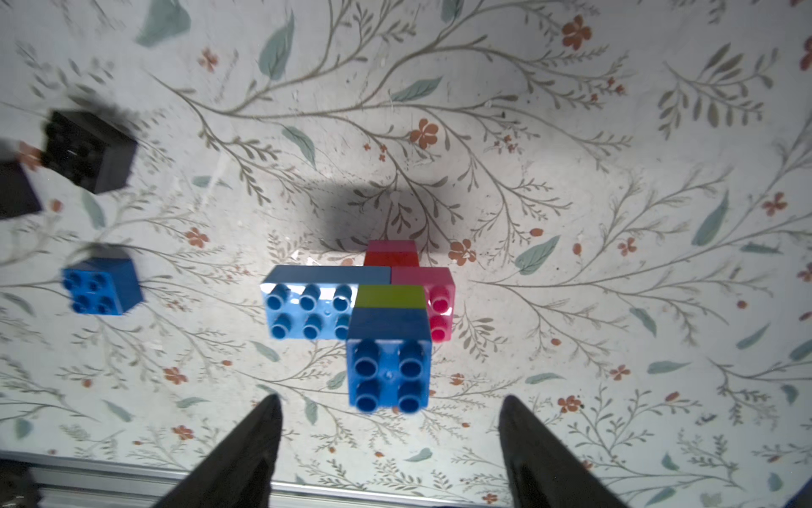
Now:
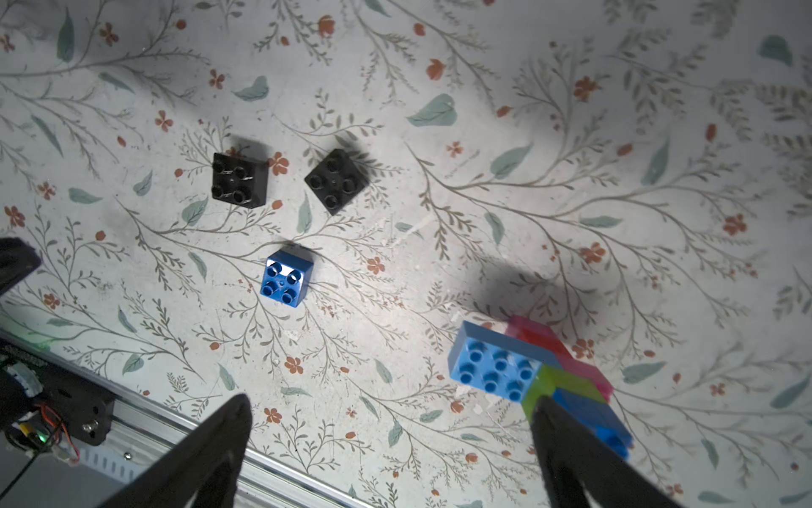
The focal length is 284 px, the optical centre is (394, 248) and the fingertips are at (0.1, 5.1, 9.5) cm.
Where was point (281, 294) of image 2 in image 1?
[96, 306]
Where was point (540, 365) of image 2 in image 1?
[358, 288]
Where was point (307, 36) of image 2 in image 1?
out of view
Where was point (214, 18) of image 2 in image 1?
out of view
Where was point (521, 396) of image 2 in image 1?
[346, 330]
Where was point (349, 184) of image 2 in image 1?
[87, 150]
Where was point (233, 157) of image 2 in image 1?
out of view
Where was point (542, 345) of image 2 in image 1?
[381, 263]
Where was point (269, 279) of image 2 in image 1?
[74, 294]
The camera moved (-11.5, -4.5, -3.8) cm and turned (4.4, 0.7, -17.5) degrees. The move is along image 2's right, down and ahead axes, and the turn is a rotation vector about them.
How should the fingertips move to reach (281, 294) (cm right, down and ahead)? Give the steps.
Same point in image 1: (96, 306)
Lens distortion: small
With the camera's turn undone = (96, 306) rotated by (-4.4, -0.7, 17.5) degrees = (80, 234)
Parallax in x = 80 − 281 = -201 px
Pixels from centre = 80 − 394 = -314 px
Depth = (focal length × move right − pixels from centre × move ahead) / parallax = (284 × (-11.5) − (-314) × (-3.8)) / (-201) = (-3266 − 1193.2) / (-201) = -4459.2 / (-201) = 22.2 cm
Right of the camera ≈ -8.8 cm
Down from the camera ≈ 3.3 cm
Offset = (right, down, depth) − fingertips = (-8.8, 3.3, 22.2) − (0.1, 5.1, 9.5) = (-8.9, -1.8, 12.7) cm
If I closed now, would that point be between the fingertips? no
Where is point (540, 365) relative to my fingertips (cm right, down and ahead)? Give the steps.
Same point in image 1: (358, 288)
Lens distortion: small
With the camera's turn undone = (358, 288) rotated by (-4.4, -0.7, 17.5) degrees = (340, 297)
Parallax in x = 340 − 540 = -200 px
Pixels from centre = 340 − 394 = -54 px
Depth = (focal length × move right − pixels from centre × move ahead) / parallax = (284 × (-11.5) − (-54) × (-3.8)) / (-200) = (-3266 − 205.2) / (-200) = -3471.2 / (-200) = 17.4 cm
Right of the camera ≈ 9.0 cm
Down from the camera ≈ 6.7 cm
Offset = (right, down, depth) − fingertips = (9.0, 6.7, 17.4) − (0.1, 5.1, 9.5) = (8.9, 1.6, 7.9) cm
If I closed now, would that point be between the fingertips? no
